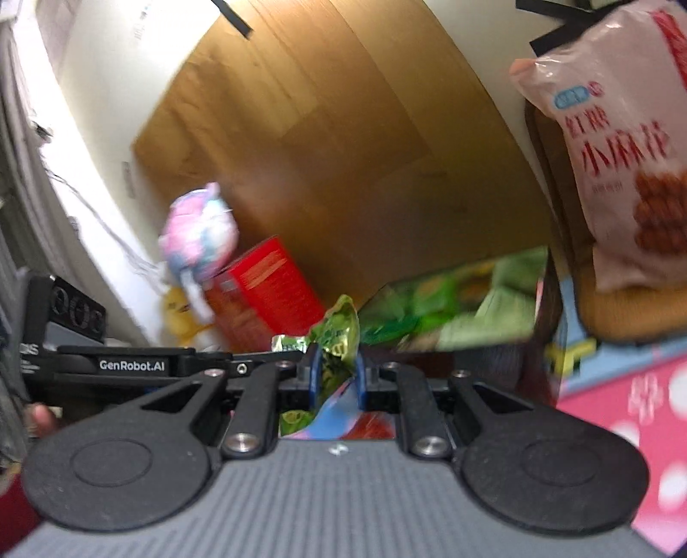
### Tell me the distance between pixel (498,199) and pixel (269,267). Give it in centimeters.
~31.9 cm

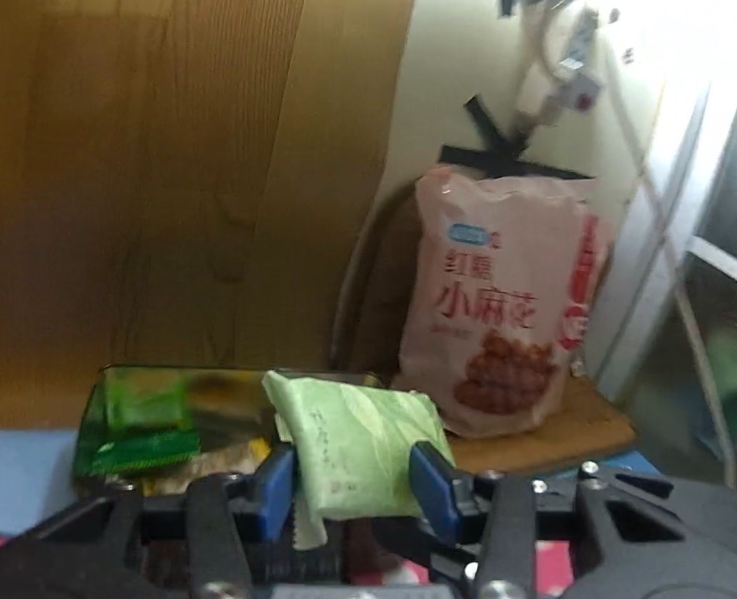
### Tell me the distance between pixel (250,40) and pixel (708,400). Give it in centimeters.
~66.7 cm

